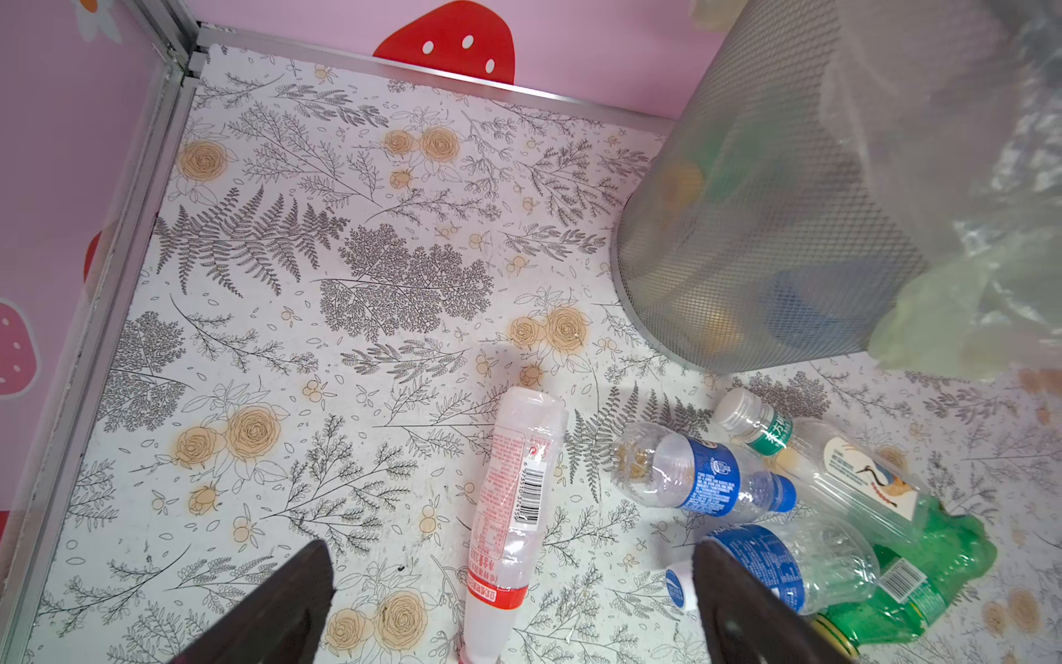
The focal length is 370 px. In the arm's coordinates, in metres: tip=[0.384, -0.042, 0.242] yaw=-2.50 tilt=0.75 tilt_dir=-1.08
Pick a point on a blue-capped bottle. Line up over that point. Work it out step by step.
Blue-capped bottle: at (672, 471)
Going straight down, the gripper lands at: (473, 492)
Gap right in the image ≈ 0.149 m
Gap up in the image ≈ 0.016 m
Image right, in the arm's axes = (cos(yaw), sin(yaw)) = (cos(-2.50), sin(-2.50)) = (-0.801, -0.598)
Image up, in the arm's axes = (-sin(yaw), cos(yaw)) = (0.598, -0.801)
Move = gap right × image right + gap up × image up = 0.149 × (-0.801, -0.598) + 0.016 × (0.598, -0.801) = (-0.110, -0.102) m
Goal = tip + move = (0.384, -0.042) + (-0.110, -0.102) = (0.274, -0.144) m
Length of the move = √((-0.110)² + (-0.102)²) = 0.150 m
Lined up to begin with (within 0.02 m)? 0.150 ≥ 0.02, so no
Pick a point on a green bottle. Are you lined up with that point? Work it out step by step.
Green bottle: at (927, 570)
Going straight down, the gripper lands at: (473, 492)
Gap right in the image ≈ 0.368 m
Gap up in the image ≈ -0.057 m
Image right, in the arm's axes = (cos(yaw), sin(yaw)) = (cos(-2.50), sin(-2.50)) = (-0.801, -0.598)
Image up, in the arm's axes = (-sin(yaw), cos(yaw)) = (0.598, -0.801)
Move = gap right × image right + gap up × image up = 0.368 × (-0.801, -0.598) + (-0.057) × (0.598, -0.801) = (-0.329, -0.174) m
Goal = tip + move = (0.384, -0.042) + (-0.329, -0.174) = (0.055, -0.216) m
Length of the move = √((-0.329)² + (-0.174)²) = 0.372 m
Lined up (within 0.02 m)? 0.372 ≥ 0.02, so no
